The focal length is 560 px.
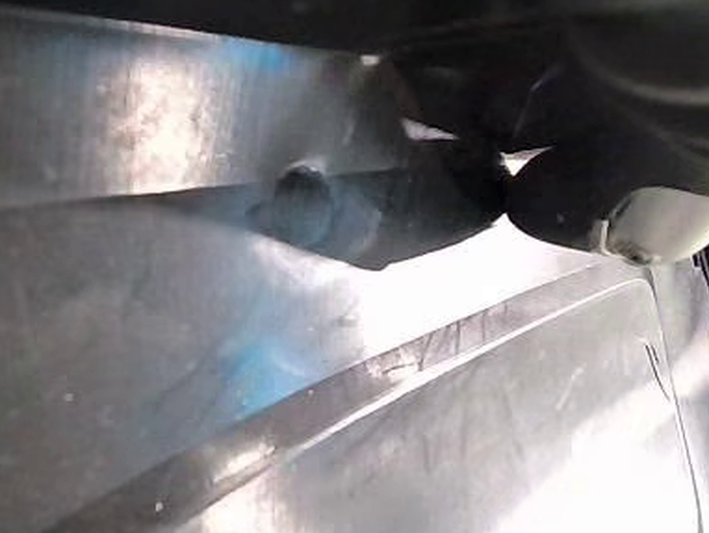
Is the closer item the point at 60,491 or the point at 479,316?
the point at 60,491

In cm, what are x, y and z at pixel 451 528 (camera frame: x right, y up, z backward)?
(1.6, -4.3, -9.3)

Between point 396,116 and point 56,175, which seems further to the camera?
point 396,116

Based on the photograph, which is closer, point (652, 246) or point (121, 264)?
point (121, 264)

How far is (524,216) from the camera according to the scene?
0.351 feet

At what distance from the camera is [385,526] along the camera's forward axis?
8.3 cm

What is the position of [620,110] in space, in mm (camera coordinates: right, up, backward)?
(33, 19, -69)

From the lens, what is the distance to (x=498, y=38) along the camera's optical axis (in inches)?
3.15

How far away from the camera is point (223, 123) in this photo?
73 mm

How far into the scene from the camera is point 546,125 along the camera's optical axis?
3.56 inches

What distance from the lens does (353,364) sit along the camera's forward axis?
8.3cm

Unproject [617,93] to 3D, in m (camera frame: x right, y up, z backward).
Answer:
(0.027, 0.018, -0.058)

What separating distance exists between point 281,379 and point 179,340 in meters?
0.015

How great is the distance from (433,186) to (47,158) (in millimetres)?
63

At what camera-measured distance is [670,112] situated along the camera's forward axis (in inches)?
2.22

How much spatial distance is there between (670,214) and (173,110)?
0.229 ft

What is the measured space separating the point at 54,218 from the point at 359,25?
4.8 centimetres

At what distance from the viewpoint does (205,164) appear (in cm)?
7.1

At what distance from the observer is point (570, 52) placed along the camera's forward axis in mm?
72

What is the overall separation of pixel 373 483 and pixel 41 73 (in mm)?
69
